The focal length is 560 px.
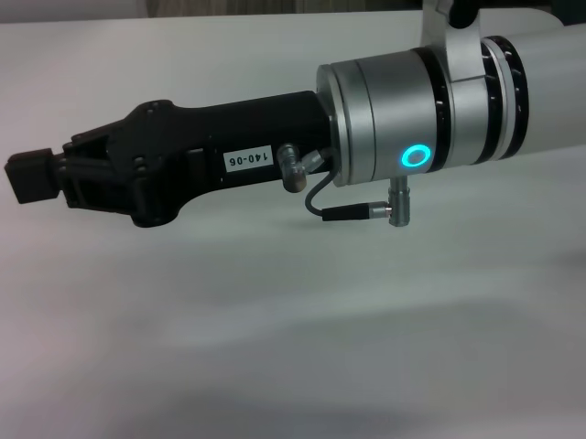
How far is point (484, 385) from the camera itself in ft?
0.95

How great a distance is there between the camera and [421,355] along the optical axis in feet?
0.99

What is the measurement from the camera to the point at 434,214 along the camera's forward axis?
36.4 centimetres

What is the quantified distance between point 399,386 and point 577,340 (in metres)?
0.10

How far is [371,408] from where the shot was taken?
0.941ft

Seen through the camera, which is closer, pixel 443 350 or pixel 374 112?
pixel 374 112

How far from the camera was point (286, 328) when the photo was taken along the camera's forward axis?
1.046ft

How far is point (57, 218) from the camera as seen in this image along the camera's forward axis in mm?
379

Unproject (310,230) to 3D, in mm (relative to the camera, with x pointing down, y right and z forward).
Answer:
(6, 15, 361)

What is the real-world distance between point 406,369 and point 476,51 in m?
0.17

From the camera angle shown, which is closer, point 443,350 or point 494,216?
point 443,350

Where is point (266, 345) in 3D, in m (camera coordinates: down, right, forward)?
(0.069, -0.011, 0.313)

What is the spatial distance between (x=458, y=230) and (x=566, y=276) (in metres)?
0.07

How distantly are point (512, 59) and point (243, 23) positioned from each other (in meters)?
0.35

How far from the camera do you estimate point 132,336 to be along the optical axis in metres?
0.32

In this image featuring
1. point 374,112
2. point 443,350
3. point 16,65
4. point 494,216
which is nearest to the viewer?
point 374,112

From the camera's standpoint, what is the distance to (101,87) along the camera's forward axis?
46.6cm

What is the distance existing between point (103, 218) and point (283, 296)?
0.14 meters

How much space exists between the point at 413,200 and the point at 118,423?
0.732 feet

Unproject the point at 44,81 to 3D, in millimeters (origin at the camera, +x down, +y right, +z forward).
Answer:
(-119, -204, 474)

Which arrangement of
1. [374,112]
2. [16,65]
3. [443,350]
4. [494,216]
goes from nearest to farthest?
[374,112] < [443,350] < [494,216] < [16,65]

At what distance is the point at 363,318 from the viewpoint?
1.048ft
